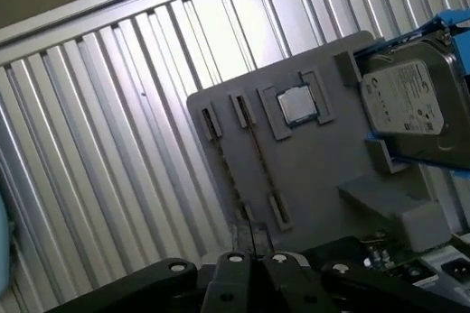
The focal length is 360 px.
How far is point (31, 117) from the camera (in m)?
0.370
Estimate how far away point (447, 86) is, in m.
0.236
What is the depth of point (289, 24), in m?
0.373
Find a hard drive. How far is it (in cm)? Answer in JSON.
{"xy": [433, 113], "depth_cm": 26.1}
